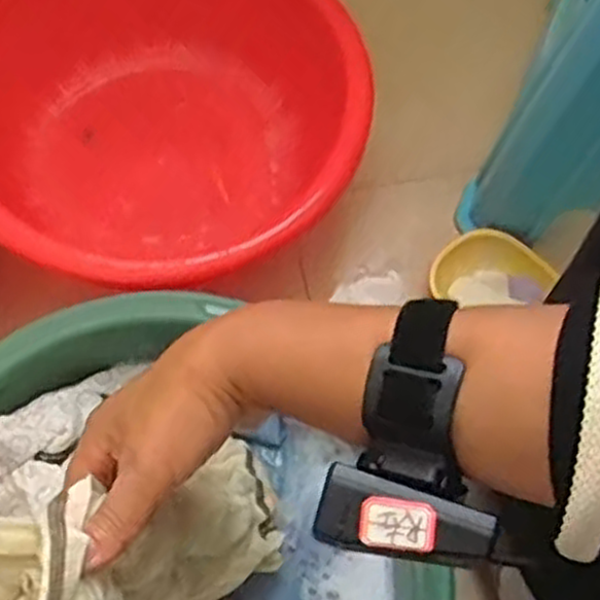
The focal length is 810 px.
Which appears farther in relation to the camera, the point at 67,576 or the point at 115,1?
the point at 115,1

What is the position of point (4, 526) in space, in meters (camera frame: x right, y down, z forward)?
(-0.125, 0.096, 0.330)

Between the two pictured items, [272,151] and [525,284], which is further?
[272,151]

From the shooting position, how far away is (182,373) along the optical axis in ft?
1.145

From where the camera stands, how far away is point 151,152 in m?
0.796

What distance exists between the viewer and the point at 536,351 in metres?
0.298

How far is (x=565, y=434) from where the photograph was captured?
28.1 centimetres

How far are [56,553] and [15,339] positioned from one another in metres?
0.265

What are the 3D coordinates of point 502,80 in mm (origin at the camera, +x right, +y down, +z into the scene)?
(201, -217, 838)

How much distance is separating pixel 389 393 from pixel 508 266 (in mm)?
459

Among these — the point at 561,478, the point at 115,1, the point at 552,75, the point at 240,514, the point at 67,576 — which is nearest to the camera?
the point at 561,478

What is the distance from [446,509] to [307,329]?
89 mm

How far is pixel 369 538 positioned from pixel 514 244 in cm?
47.5

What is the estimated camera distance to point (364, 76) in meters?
0.717

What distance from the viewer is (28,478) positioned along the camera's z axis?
1.794ft

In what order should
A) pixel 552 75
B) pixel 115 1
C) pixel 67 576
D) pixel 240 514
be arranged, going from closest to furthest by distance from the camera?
pixel 67 576, pixel 240 514, pixel 552 75, pixel 115 1

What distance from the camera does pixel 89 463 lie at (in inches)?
14.81

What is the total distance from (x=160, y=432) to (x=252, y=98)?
54.2 centimetres

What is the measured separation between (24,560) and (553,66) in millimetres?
579

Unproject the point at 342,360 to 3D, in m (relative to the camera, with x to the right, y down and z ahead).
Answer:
(0.017, 0.025, 0.331)

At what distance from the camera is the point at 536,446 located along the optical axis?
29.3 centimetres

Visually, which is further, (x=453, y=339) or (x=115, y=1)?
(x=115, y=1)

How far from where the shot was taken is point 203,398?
0.346 m
